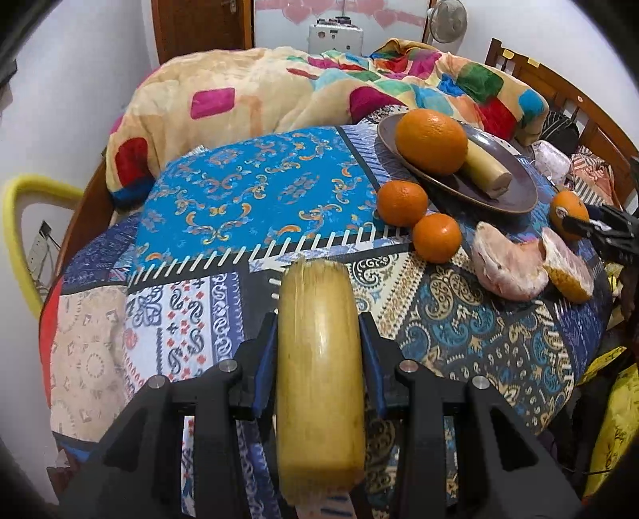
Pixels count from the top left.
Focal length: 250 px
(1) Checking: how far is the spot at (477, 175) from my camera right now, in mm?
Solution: Approx. 187 mm
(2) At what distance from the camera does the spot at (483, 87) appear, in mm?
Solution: Approx. 481 mm
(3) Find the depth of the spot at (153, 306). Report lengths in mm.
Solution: Approx. 127 mm
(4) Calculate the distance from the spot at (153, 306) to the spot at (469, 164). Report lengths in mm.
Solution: Approx. 282 mm
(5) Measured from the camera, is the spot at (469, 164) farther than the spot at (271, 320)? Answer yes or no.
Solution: Yes
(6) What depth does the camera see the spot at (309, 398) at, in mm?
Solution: Approx. 75 mm
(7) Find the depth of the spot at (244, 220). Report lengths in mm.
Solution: Approx. 170 mm
